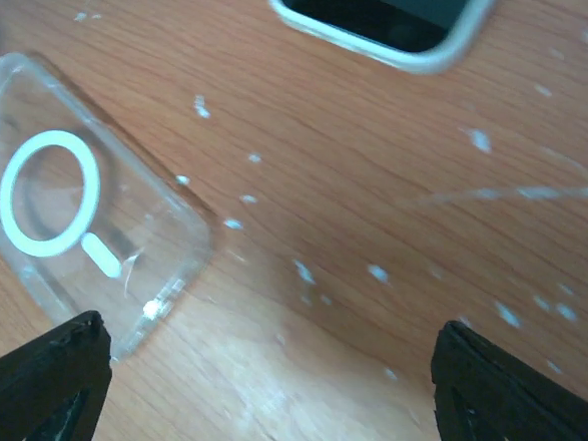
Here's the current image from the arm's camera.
Does the case at column 92, row 233 lie to the left of the claw here?
Answer:
Yes
in the photo, which way should the gripper shift sideways to get out of the way of the phone?
Answer:
Left
Toward the case at column 92, row 233 in the image: is the phone moved up or down?
Answer:
Down
moving the gripper 40 millimetres forward: do the fingertips end up past the case at column 92, row 233?
Answer:
No
